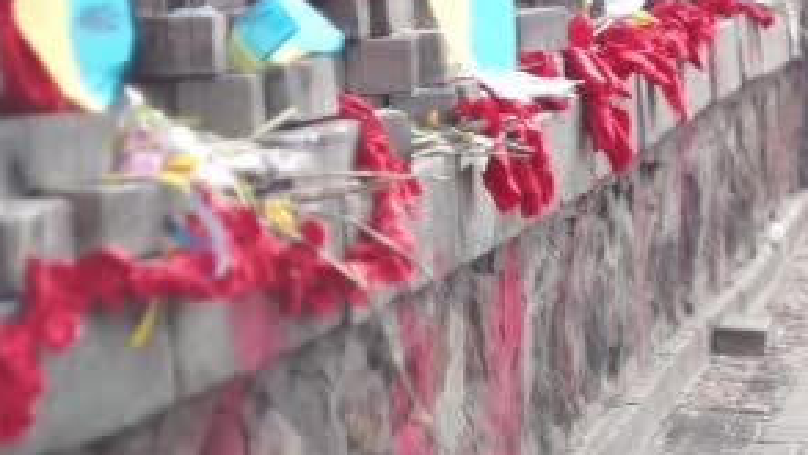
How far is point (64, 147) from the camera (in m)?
4.418
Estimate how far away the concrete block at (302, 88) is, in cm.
539.1
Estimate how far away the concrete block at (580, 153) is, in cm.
712.5
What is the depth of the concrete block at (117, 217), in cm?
439.1
